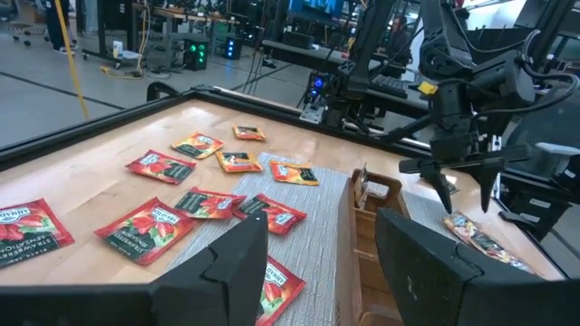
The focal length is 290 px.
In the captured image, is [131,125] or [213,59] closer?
[131,125]

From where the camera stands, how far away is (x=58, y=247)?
0.261m

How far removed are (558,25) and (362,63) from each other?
1.300ft

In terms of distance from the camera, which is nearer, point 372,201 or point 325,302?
point 325,302

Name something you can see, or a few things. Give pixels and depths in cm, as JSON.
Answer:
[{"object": "red sachets", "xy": [149, 227], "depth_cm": 30.1}]

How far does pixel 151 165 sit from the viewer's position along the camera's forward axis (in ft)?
1.332

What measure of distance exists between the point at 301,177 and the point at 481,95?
289mm

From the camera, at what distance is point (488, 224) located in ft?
1.604

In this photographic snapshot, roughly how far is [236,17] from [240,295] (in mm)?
4715

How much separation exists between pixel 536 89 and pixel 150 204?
545 millimetres

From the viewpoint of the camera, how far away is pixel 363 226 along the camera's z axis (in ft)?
1.179

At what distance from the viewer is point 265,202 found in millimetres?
393

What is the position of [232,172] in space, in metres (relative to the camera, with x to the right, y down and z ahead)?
(-0.092, 0.010, 0.452)

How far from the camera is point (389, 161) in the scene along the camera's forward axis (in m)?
0.644

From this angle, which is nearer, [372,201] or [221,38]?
[372,201]

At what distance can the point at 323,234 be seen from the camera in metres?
0.364

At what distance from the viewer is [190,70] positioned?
12.347ft

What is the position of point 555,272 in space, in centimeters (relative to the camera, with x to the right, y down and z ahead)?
(36.2, 14.7, 40.1)
